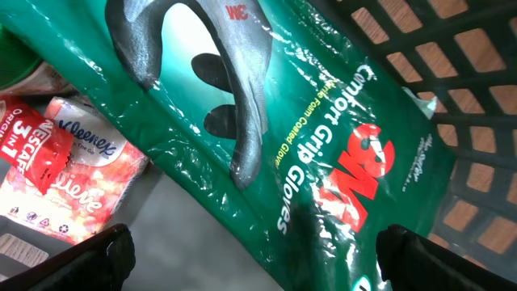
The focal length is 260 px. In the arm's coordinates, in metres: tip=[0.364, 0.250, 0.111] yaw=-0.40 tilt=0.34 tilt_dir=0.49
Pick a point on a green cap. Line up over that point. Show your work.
Green cap: at (20, 61)
Where the gripper would land: (252, 228)
Offset right in the image ≈ -0.079 m
Offset up in the image ≈ 0.062 m
Image right, in the arm's axes = (cos(yaw), sin(yaw)) = (cos(-0.40), sin(-0.40)) = (0.921, -0.389)
Image up, in the arm's axes = (-sin(yaw), cos(yaw)) = (0.389, 0.921)
Move = offset right · image right + offset up · image up = -0.079 · (0.921, -0.389) + 0.062 · (0.389, 0.921) = (-0.049, 0.088) m
New position = tip + move = (0.364, 0.250) + (-0.049, 0.088) = (0.315, 0.338) m
Length of the move = √((-0.049)² + 0.088²) = 0.101 m
Lined up already (within 0.02 m)? 0.101 ≥ 0.02, so no
